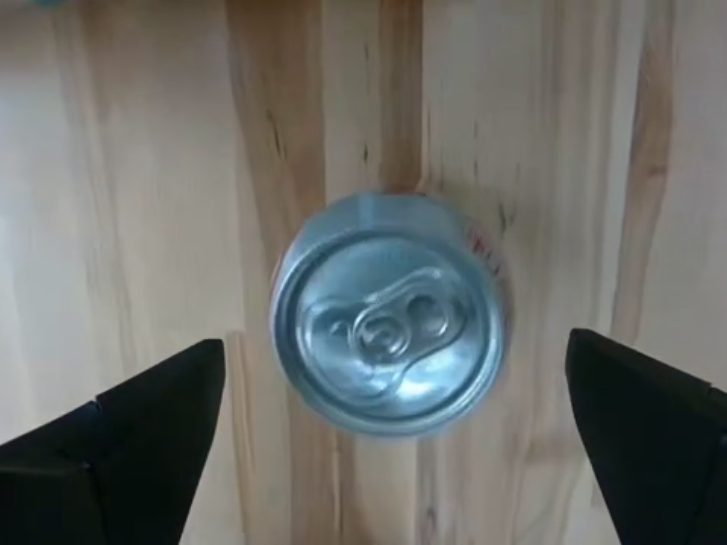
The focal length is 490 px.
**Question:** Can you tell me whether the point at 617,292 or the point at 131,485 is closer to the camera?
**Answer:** point at 131,485

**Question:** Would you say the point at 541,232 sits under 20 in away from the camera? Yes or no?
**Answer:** yes

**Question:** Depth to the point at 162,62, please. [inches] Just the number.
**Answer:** 8.9

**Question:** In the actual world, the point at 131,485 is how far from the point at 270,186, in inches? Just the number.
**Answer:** 7.3

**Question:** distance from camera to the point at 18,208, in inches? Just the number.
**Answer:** 9.8

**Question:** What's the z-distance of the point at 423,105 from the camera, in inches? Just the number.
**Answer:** 8.7

